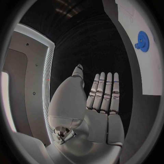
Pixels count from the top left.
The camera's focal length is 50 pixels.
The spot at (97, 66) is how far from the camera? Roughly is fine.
0.51 m
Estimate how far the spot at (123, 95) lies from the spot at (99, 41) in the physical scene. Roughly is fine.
0.59 m
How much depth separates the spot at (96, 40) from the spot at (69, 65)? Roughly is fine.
0.19 m
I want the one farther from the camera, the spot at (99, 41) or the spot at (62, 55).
the spot at (62, 55)
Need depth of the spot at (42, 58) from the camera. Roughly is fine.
0.87 m
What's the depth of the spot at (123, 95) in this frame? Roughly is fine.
0.37 m
